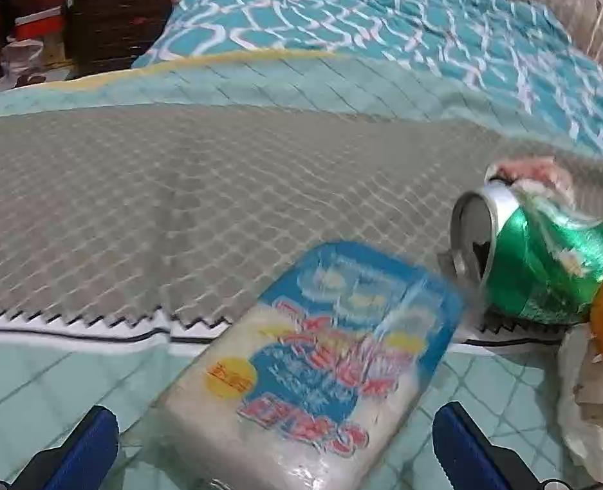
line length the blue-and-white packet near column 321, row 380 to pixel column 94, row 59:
1.789 metres
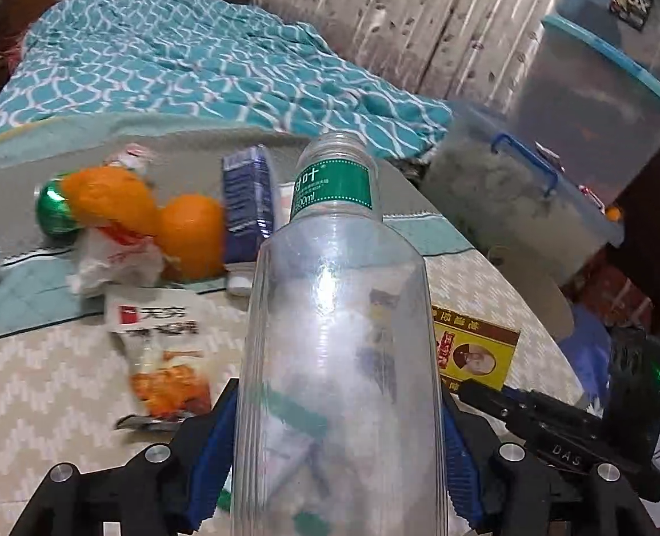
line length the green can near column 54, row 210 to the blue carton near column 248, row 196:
0.181 metres
